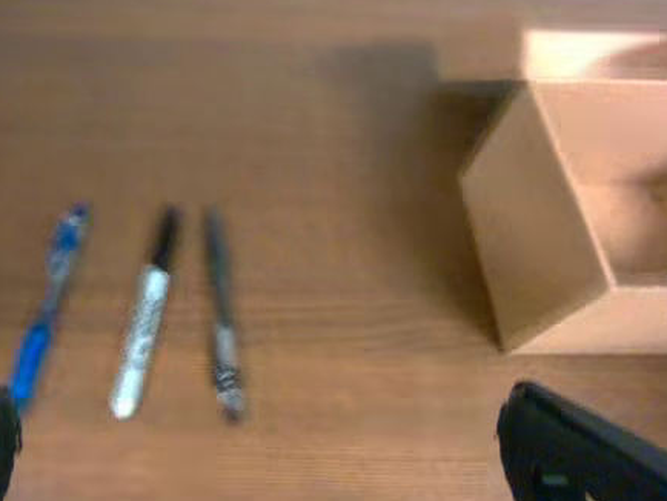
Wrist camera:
[request] If this shot were printed on clear film and looked at from the back, would the blue pen at <49, 312> appear on the left or right of the dark pen at <220, 317>?
[reply] right
[request] If a finger tracing straight across the picture must touch the blue pen at <49, 312> before the dark pen at <220, 317>, does it start from the right or left?
[reply] left
